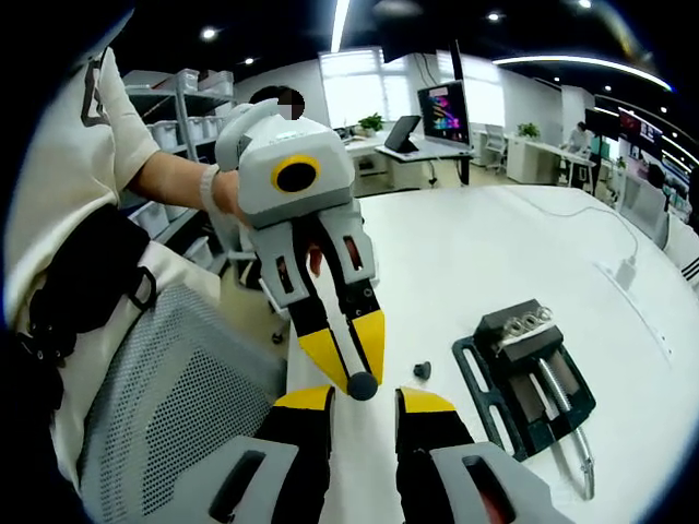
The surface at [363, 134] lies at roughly 276.7 cm from the camera.
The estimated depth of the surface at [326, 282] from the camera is 35.4 cm.
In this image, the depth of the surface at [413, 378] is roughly 21.4 cm.
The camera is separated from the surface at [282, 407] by 8.0 cm.
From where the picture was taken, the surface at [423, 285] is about 32.0 cm away.
